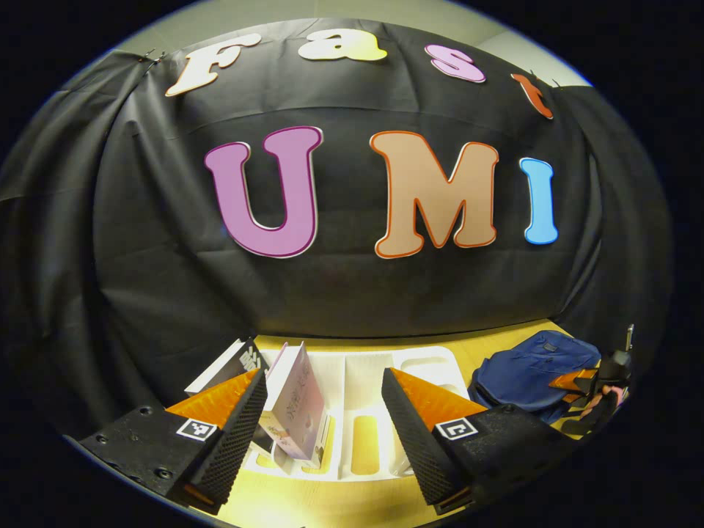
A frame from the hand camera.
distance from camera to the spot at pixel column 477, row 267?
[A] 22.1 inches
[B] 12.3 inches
A

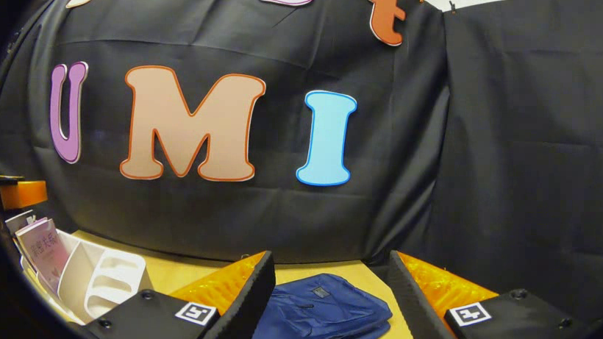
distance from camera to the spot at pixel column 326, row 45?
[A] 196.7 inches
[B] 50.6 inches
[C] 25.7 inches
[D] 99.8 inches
C

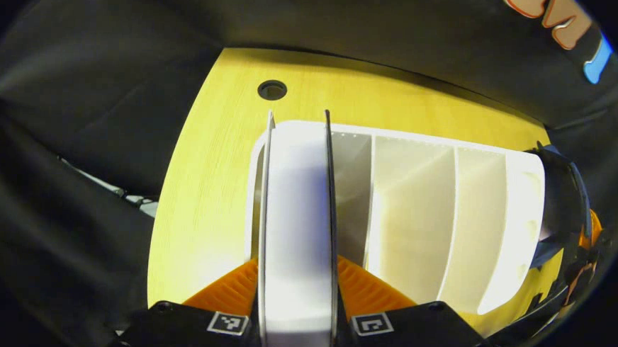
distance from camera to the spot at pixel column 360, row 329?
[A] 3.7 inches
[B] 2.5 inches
B

